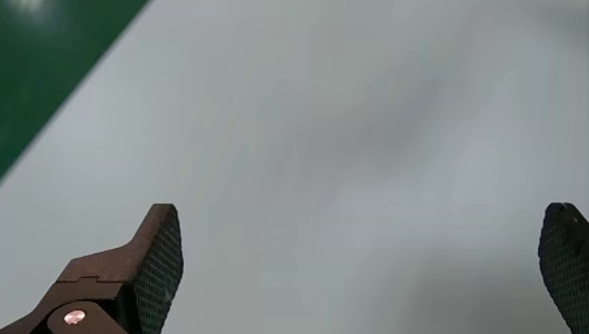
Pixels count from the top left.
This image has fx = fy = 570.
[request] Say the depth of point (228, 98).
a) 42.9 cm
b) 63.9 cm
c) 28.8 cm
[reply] b) 63.9 cm
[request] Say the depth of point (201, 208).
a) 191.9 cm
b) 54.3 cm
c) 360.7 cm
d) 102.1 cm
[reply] b) 54.3 cm
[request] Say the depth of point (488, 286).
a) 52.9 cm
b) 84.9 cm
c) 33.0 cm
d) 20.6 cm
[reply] a) 52.9 cm
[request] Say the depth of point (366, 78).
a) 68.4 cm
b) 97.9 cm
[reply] a) 68.4 cm
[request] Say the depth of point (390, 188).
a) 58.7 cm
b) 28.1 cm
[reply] a) 58.7 cm
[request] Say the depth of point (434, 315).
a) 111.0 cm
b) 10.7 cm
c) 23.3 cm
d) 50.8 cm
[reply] d) 50.8 cm
